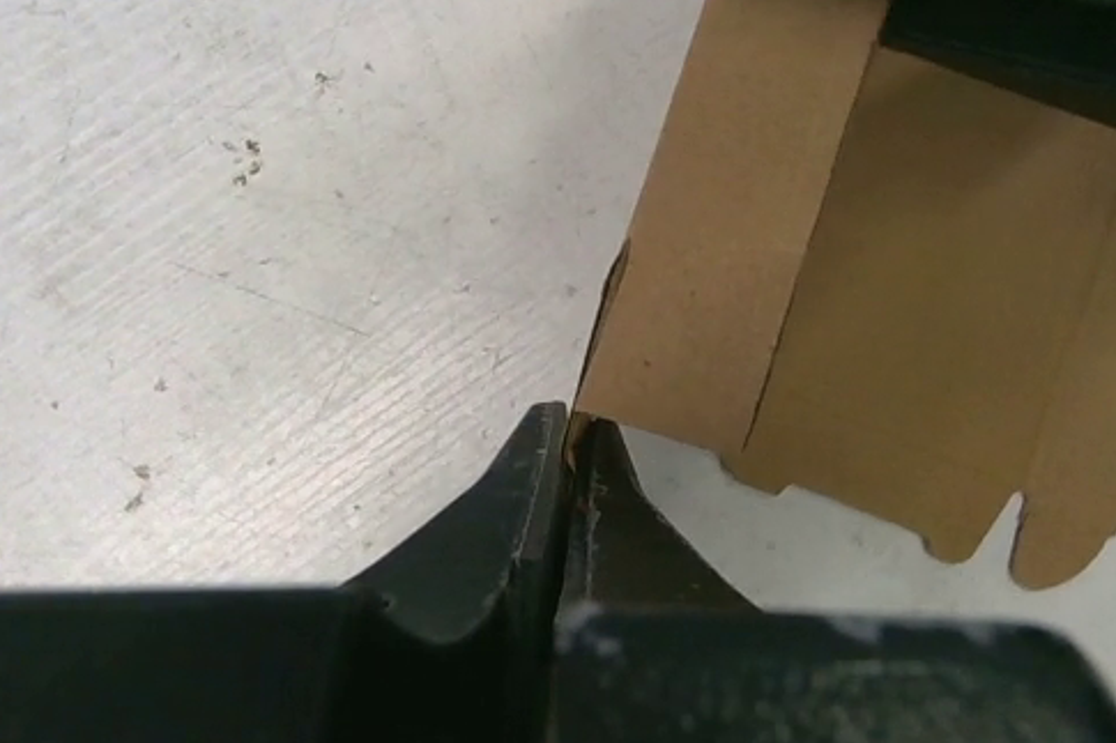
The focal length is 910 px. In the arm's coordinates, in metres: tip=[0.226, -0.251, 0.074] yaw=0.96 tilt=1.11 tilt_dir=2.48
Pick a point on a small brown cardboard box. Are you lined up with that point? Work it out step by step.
Small brown cardboard box: at (898, 290)
Going straight down, the gripper lands at: (574, 434)
Offset right in the picture ≈ 0.071 m
Offset up in the picture ≈ 0.036 m
Picture right, in the arm's axes = (cos(yaw), sin(yaw)) = (cos(0.96), sin(0.96)) = (0.574, 0.819)
Picture up, in the arm's axes = (-sin(yaw), cos(yaw)) = (-0.819, 0.574)
Move = offset right × picture right + offset up × picture up = 0.071 × (0.574, 0.819) + 0.036 × (-0.819, 0.574) = (0.011, 0.079) m
Target = tip + move = (0.226, -0.251) + (0.011, 0.079) = (0.237, -0.172) m
Length of the move = √(0.011² + 0.079²) = 0.080 m
Lined up (within 0.02 m)? 0.080 ≥ 0.02, so no
